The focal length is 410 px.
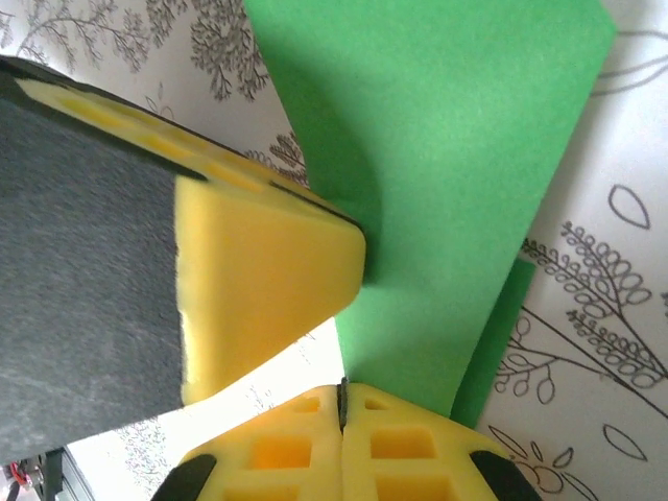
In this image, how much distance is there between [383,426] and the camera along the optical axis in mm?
71

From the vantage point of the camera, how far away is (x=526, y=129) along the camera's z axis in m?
0.061

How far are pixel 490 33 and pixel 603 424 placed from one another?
0.209 feet

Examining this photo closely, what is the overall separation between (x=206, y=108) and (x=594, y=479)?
0.119 metres

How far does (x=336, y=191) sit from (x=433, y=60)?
3.2cm

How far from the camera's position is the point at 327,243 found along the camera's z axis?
7.2 cm

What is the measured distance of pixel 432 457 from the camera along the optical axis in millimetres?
68

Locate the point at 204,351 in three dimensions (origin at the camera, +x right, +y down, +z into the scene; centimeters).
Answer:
(-2.0, 1.5, 6.0)

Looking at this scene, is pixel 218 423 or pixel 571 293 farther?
pixel 218 423

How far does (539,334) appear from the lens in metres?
0.068

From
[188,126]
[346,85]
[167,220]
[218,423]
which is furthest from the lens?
[218,423]

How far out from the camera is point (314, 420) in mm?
73

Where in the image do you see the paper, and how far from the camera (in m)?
[459, 146], 0.067 m

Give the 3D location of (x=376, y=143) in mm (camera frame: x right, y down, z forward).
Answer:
(7, -20, 76)

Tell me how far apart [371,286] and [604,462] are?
0.049 m

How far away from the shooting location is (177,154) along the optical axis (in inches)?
2.63

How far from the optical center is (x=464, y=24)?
0.062 metres

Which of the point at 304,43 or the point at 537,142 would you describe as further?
the point at 304,43
